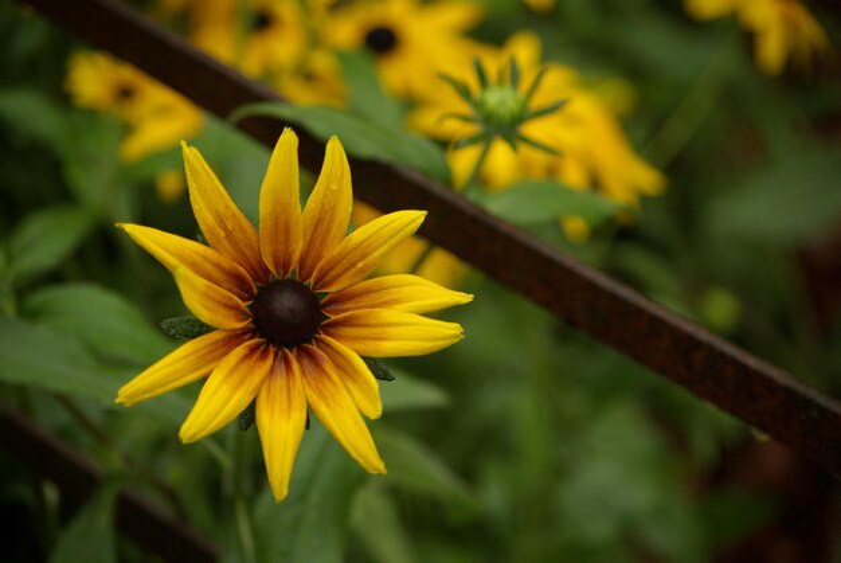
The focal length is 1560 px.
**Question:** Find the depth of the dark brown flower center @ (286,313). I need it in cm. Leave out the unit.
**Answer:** 37.9

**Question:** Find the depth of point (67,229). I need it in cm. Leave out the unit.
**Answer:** 49.8

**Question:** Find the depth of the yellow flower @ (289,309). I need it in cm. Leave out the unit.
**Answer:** 38.0

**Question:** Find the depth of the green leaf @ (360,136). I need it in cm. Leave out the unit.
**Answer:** 43.6

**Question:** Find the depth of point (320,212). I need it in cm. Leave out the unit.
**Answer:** 37.7

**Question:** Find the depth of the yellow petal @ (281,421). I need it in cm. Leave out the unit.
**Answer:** 36.0

